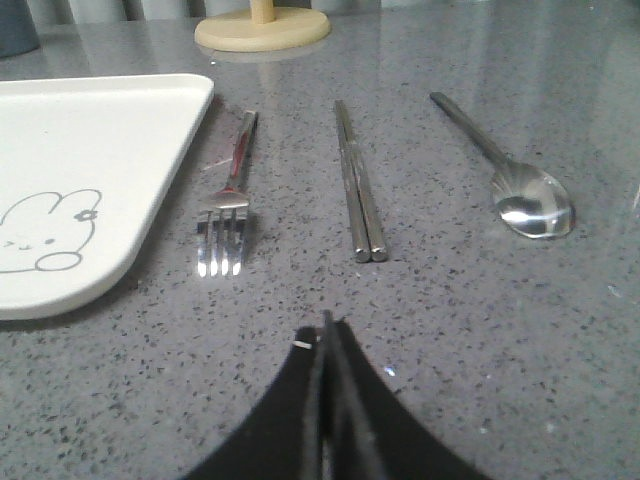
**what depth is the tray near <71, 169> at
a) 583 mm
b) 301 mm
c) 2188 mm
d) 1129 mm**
b) 301 mm

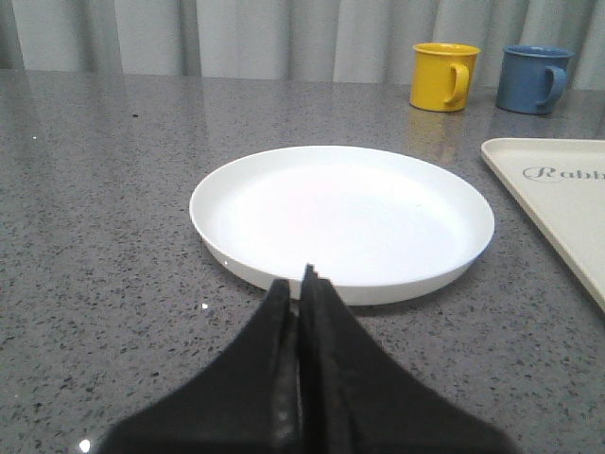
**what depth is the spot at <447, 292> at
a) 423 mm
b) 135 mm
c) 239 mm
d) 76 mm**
c) 239 mm

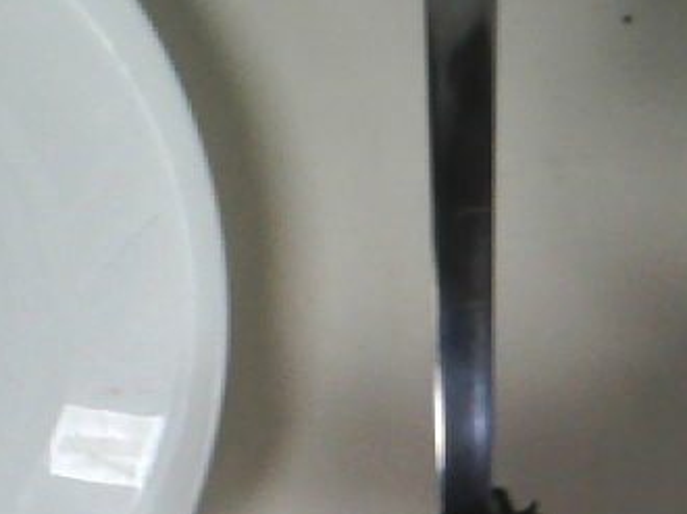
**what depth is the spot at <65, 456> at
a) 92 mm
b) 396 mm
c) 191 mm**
c) 191 mm

